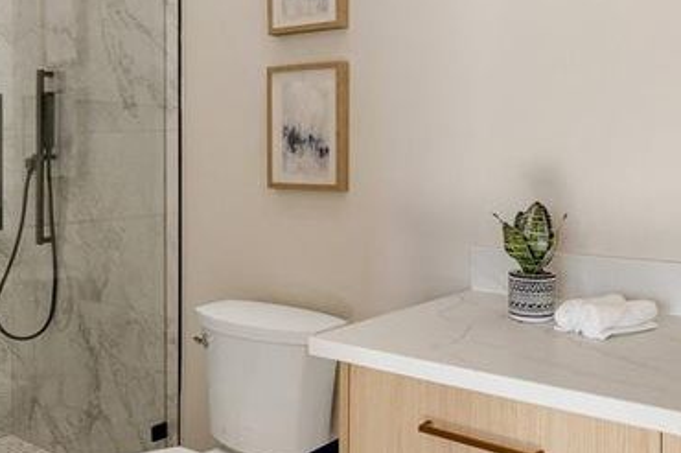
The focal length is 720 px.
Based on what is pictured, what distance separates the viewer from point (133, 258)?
2480mm

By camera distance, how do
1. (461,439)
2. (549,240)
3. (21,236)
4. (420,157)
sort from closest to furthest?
(461,439) → (549,240) → (420,157) → (21,236)

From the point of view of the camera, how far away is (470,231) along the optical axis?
168 centimetres

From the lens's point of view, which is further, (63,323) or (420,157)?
(63,323)

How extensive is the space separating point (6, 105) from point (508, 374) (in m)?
1.86

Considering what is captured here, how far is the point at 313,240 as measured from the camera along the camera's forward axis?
2012 millimetres

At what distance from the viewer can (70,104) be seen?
2.40 metres

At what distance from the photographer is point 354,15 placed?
1854mm

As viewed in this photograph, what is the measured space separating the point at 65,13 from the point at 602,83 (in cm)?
174

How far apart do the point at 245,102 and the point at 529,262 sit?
110 centimetres

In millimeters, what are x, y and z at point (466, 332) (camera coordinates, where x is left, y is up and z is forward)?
(-233, -186, 1304)

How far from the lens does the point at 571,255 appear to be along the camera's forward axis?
1.50 meters

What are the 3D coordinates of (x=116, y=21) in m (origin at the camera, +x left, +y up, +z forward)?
(0.71, 0.67, 2.40)

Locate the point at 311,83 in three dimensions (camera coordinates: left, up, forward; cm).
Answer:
(7, 39, 195)

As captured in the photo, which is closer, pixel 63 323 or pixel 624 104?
pixel 624 104

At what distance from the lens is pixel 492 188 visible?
1.63m

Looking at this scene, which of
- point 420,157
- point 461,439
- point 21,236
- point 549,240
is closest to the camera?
point 461,439

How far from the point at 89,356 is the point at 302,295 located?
89 centimetres

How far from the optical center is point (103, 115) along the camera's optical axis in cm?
243

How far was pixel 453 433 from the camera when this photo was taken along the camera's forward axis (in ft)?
3.63

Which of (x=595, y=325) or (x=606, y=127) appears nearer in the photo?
(x=595, y=325)

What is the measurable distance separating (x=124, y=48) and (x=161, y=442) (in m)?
1.28

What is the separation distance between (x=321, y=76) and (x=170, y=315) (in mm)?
1011
